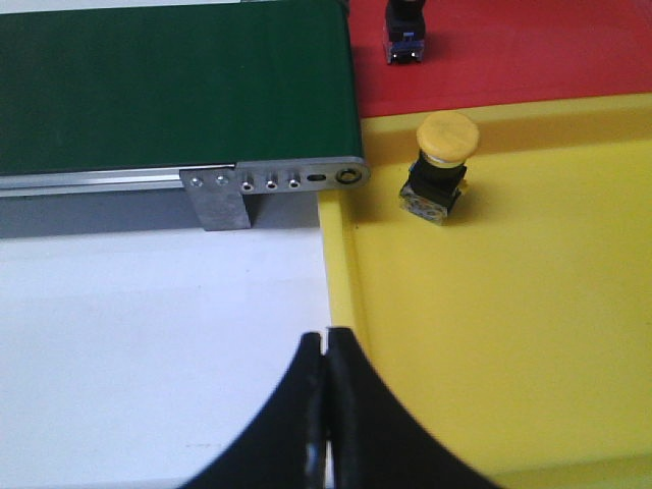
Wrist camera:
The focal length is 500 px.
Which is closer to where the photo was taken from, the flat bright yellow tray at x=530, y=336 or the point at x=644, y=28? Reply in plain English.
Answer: When the flat bright yellow tray at x=530, y=336 and the point at x=644, y=28 are compared by distance to the camera, the closer is the flat bright yellow tray at x=530, y=336.
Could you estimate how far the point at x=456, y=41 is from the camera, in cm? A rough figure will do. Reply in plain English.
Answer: From the lens, the point at x=456, y=41 is about 45 cm away.
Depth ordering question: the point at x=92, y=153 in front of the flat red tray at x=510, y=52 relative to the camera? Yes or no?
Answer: yes
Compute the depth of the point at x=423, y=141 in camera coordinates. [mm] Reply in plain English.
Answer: The z-distance from the camera to the point at x=423, y=141 is 296 mm.
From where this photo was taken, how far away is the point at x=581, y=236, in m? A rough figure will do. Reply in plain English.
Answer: The z-distance from the camera to the point at x=581, y=236 is 0.35 m.
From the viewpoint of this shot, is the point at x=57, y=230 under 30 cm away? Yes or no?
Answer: no
